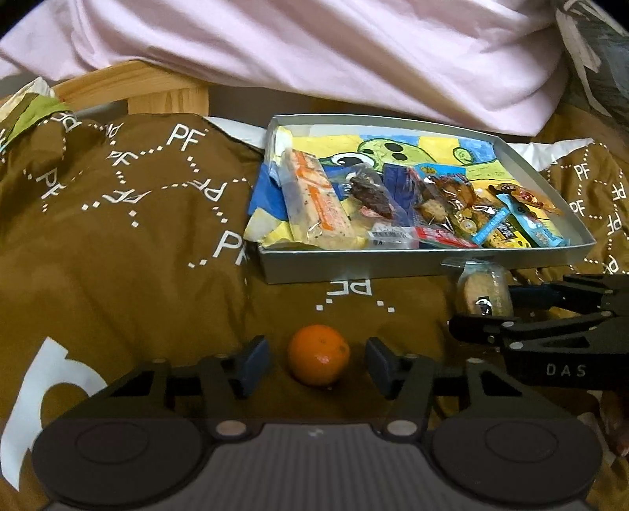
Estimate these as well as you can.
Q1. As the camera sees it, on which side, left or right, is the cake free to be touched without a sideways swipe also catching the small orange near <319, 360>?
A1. right

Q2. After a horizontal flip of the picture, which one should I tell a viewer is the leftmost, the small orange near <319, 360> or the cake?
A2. the cake

